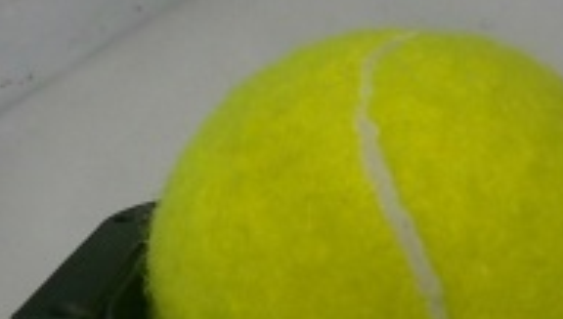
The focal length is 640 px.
Question: In this image, is the yellow tennis ball at (406,285) over 3 cm away from the camera?
Answer: yes

Question: Say which is nearer to the lens: pixel (423,267) or pixel (27,121).
Answer: pixel (423,267)

Question: Guess how far pixel (238,62) is from the lens. (in cm)
Answer: 16.2 cm

Question: Tell me how far it is between the yellow tennis ball at (406,285) and pixel (27,121). (in cm)
Answer: 12.8 cm

Question: In this picture, how far from the camera is pixel (136,250)? (in cm)
Answer: 8.2 cm

Question: How far away from the viewer does pixel (435,235) sit? (in cm)
Answer: 6.0 cm

